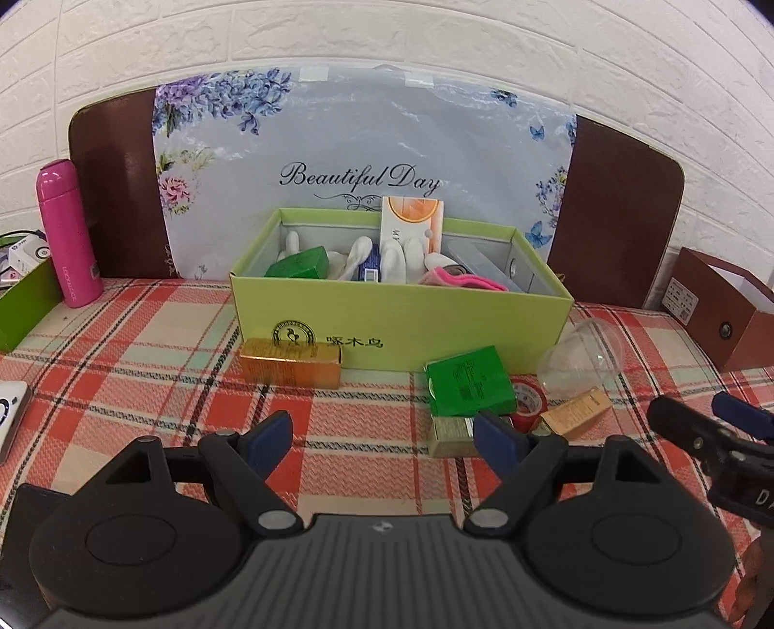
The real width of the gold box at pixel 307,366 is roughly 36mm.
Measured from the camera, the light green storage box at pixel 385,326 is 281mm away.
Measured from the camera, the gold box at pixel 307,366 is 274mm away.
